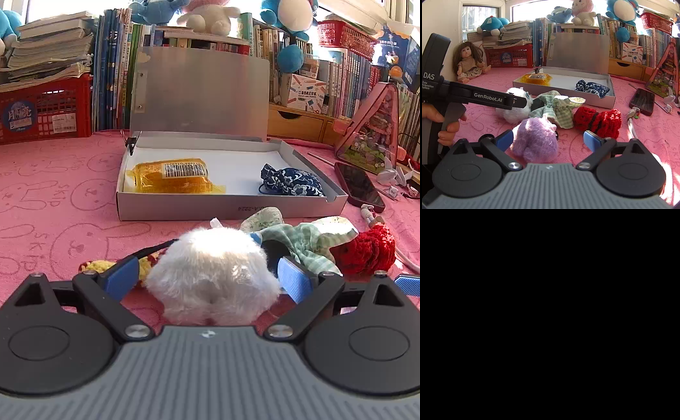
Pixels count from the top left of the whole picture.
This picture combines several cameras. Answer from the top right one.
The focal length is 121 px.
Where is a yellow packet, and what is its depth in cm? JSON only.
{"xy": [537, 79], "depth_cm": 34.2}
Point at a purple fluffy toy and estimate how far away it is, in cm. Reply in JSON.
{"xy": [535, 141], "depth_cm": 13.0}
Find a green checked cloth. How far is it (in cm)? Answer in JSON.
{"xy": [559, 111], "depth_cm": 21.9}
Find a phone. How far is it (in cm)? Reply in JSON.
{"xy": [642, 101], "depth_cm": 29.0}
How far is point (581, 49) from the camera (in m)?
0.54
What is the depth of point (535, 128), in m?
0.14
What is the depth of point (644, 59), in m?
0.44
